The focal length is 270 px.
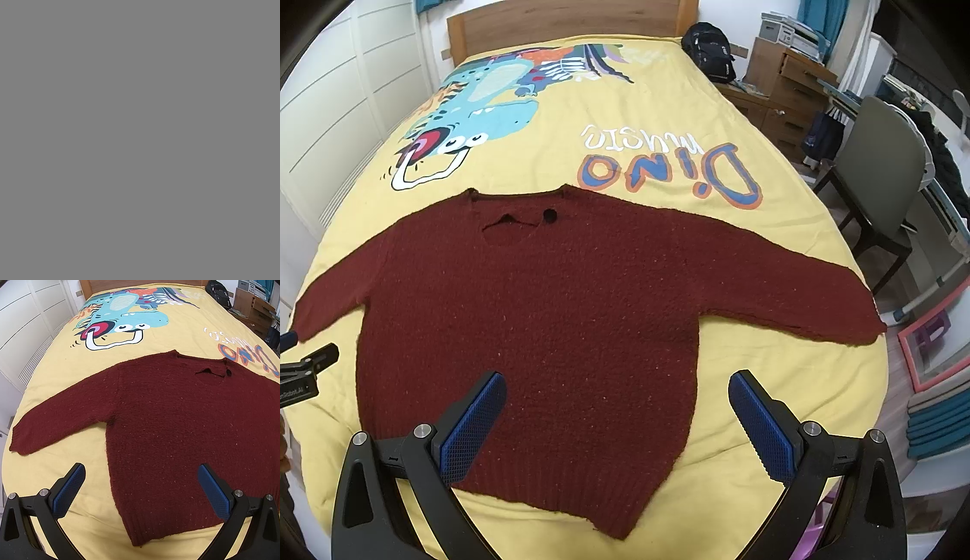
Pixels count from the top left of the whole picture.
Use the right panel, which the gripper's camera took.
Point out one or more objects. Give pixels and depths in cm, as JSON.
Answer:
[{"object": "maroon sweater", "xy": [539, 309], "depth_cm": 30.8}]

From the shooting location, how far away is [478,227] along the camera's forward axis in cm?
36.1

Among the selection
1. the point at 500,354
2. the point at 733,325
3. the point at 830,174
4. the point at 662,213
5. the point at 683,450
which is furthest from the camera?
the point at 830,174

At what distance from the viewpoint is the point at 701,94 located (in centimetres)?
76.3

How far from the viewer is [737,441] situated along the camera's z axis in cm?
25.4

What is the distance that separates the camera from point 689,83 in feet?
2.73

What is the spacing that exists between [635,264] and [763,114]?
5.588ft

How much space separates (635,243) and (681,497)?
318mm

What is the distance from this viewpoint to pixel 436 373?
262mm

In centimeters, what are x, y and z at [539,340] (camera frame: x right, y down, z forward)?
(-9.3, 5.4, 29.2)

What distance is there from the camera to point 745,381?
95mm

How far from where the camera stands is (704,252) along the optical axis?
362 millimetres

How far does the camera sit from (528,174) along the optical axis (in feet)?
1.45

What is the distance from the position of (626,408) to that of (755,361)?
17.2cm

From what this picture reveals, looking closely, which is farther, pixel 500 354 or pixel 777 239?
pixel 777 239

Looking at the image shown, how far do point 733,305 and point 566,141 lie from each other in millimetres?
471

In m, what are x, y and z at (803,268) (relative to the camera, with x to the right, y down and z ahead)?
(0.305, -0.042, 0.367)

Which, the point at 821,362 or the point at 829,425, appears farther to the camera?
the point at 821,362
